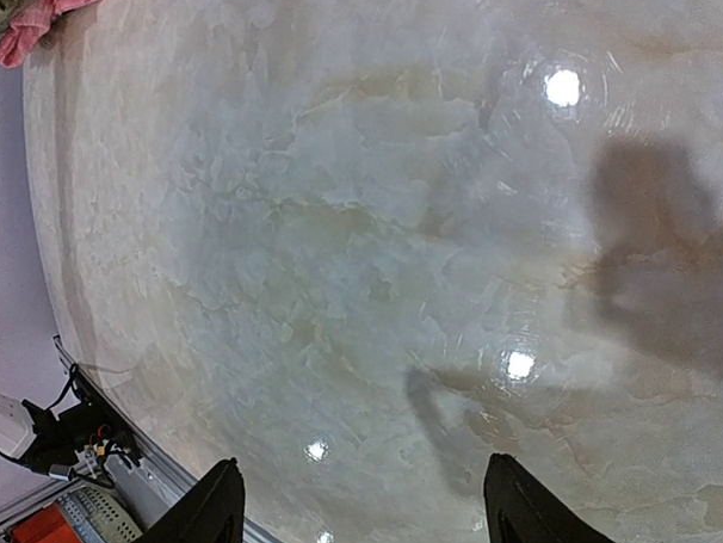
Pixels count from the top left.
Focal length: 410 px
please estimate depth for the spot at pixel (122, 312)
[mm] It's about 322 millimetres away.
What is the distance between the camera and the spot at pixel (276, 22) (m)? 0.150 metres, roughly.
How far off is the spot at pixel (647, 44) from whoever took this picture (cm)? 8.3 centimetres.
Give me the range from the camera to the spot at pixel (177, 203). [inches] Somewhere near 8.8 inches.
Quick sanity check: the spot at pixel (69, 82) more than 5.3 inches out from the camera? yes
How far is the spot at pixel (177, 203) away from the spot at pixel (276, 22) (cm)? Approximately 12.3 centimetres.
